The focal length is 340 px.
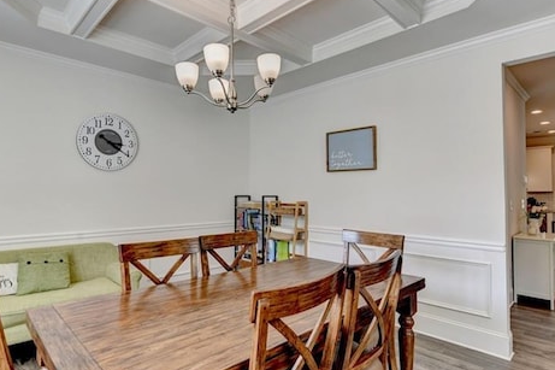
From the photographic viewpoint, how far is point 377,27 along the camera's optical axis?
9.71ft

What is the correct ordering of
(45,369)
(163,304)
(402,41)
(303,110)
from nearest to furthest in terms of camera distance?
(45,369) < (163,304) < (402,41) < (303,110)

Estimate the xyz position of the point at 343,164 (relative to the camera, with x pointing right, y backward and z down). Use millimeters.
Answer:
(737, -3936, -233)

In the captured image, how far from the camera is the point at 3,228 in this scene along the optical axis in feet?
9.61

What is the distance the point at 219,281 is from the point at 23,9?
8.14ft

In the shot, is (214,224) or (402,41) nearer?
(402,41)

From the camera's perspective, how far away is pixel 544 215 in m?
7.27

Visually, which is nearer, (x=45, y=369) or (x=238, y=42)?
(x=45, y=369)

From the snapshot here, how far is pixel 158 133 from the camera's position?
13.1ft

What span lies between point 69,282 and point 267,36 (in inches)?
110

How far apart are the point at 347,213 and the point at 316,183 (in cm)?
56

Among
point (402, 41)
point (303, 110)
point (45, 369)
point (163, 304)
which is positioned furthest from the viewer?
point (303, 110)

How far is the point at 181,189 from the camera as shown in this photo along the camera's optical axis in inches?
167

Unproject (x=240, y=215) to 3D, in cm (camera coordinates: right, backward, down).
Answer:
(-53, -472, 42)

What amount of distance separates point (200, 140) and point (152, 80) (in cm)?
94

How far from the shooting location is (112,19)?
278 cm

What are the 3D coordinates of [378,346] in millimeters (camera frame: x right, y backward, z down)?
(495, -1745, 799)

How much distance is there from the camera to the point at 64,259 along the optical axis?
294 centimetres

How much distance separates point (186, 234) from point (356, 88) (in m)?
2.67

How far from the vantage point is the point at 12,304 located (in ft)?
7.96

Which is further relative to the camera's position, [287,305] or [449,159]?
[449,159]

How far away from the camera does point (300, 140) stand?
440cm

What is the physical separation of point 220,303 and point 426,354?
2070 millimetres
